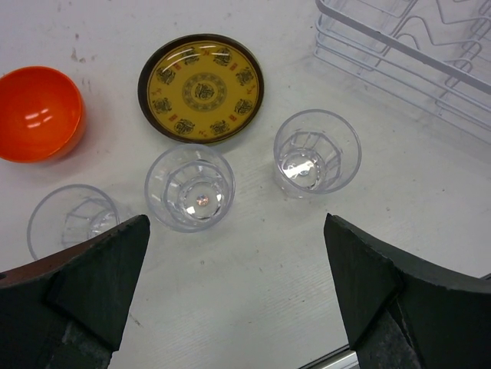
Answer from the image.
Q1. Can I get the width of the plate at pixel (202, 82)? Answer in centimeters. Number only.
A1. 15

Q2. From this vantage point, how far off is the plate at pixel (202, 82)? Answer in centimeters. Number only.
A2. 37

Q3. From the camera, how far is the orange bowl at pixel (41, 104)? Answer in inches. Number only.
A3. 14

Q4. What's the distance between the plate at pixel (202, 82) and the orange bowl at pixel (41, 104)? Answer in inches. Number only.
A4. 8

